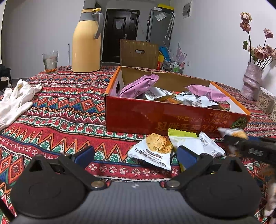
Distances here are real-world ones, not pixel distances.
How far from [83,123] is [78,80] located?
27.0 cm

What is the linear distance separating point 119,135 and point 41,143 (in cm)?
13.8

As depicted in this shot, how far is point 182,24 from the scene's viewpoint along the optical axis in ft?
6.193

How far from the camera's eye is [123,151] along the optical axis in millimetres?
190

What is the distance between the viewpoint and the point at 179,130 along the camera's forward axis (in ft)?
0.638

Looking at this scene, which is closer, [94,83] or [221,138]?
[221,138]

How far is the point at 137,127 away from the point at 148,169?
0.247 ft

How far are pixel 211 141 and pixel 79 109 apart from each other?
277 millimetres

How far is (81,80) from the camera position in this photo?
1.444 feet

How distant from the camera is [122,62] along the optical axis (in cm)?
109.8

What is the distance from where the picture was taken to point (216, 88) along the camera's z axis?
0.362 metres

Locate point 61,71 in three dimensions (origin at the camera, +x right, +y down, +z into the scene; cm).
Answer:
(-36.7, -21.6, 53.4)

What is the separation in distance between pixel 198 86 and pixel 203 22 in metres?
1.725

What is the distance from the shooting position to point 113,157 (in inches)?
6.99

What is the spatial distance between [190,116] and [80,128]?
195 mm

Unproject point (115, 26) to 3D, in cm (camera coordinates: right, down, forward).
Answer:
(-75.4, -320.2, 378.5)

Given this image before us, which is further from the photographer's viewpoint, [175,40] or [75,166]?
[175,40]

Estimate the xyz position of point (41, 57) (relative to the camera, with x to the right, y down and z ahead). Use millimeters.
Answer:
(-2197, -1336, 2176)

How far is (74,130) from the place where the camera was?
0.213m

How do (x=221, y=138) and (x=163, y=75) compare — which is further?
(x=163, y=75)

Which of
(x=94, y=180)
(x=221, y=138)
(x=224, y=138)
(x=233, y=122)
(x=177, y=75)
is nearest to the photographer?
(x=94, y=180)

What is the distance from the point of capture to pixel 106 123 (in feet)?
0.701

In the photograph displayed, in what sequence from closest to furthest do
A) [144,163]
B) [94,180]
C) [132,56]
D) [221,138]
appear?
[94,180] → [144,163] → [221,138] → [132,56]
